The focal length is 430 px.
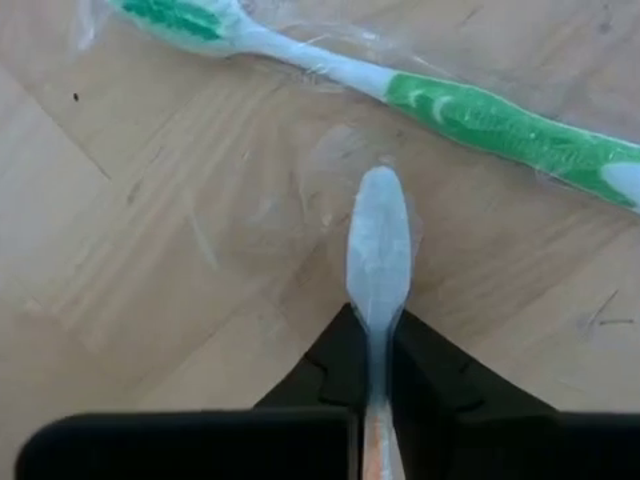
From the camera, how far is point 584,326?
103 mm

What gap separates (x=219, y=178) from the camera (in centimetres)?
10.6

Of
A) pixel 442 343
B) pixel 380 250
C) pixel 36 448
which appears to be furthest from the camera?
pixel 380 250

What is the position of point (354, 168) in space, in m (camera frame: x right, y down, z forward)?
(0.008, -0.017, 0.102)

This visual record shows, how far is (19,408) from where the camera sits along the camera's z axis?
0.125 metres

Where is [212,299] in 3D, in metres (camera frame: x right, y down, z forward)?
(-0.028, 0.015, 0.112)

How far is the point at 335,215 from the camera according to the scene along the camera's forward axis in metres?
0.104

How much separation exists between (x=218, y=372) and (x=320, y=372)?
0.055m

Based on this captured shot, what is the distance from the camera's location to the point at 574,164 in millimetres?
93

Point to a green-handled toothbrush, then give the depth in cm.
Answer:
(488, 127), 9.4 cm

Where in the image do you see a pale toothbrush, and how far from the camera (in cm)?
[378, 254], 10.3 cm

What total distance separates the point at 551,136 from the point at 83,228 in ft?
0.375

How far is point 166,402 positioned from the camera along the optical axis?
0.119 meters

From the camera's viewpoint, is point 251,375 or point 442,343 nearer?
point 442,343

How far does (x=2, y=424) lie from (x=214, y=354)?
0.228ft

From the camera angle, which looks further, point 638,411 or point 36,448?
point 638,411

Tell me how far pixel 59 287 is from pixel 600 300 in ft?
0.451

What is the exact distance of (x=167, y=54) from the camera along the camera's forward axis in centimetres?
10.1

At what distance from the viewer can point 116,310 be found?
11.5 cm
